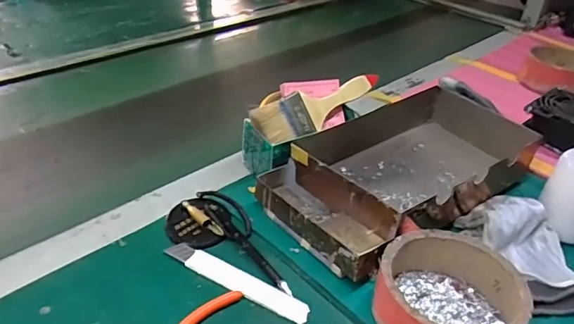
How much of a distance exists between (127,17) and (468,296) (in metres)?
0.940

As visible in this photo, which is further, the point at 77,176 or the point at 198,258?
the point at 77,176

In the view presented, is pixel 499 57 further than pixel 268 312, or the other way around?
pixel 499 57

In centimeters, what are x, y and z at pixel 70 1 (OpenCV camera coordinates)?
(-52.0, -38.6, 114.7)

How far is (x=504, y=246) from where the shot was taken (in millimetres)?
495

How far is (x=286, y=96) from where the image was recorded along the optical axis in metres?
0.582

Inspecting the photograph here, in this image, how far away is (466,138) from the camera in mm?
672

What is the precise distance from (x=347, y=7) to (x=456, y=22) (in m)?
0.380

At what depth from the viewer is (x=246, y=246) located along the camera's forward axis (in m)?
0.487

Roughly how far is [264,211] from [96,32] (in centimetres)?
68.6

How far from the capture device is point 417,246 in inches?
18.43

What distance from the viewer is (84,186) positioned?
0.596 m

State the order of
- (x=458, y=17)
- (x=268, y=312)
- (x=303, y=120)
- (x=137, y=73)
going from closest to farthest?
(x=268, y=312)
(x=303, y=120)
(x=137, y=73)
(x=458, y=17)

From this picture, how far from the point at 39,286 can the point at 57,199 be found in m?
0.157

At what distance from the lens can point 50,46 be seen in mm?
923

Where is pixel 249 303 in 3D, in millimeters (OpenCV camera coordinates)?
(-35, 130, 440)

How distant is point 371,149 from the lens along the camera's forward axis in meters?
0.634

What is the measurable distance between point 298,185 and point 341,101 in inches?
5.30

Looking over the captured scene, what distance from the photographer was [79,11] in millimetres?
1093

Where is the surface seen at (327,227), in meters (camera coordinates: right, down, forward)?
(0.041, 0.067, 0.483)

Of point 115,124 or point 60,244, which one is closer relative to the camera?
point 60,244

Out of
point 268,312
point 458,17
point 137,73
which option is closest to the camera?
point 268,312

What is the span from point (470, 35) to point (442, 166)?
0.688 m
